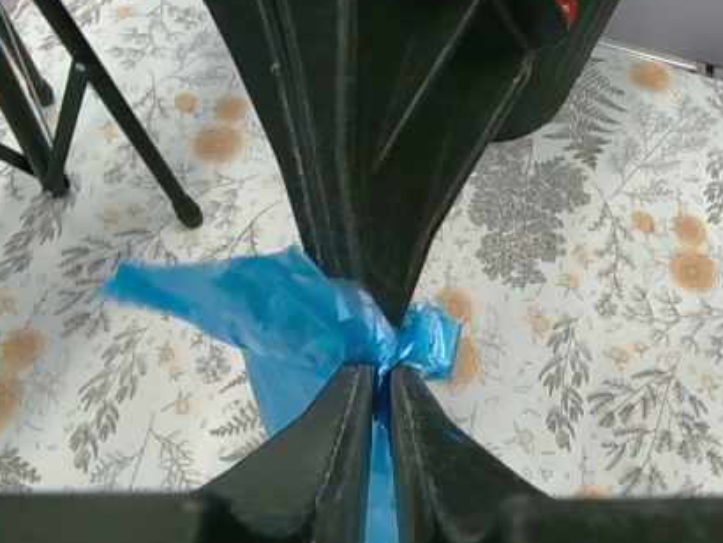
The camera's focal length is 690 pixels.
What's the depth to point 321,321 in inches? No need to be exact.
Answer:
6 inches
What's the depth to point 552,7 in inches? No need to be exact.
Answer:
6 inches
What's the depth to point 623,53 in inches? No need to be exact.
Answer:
27 inches
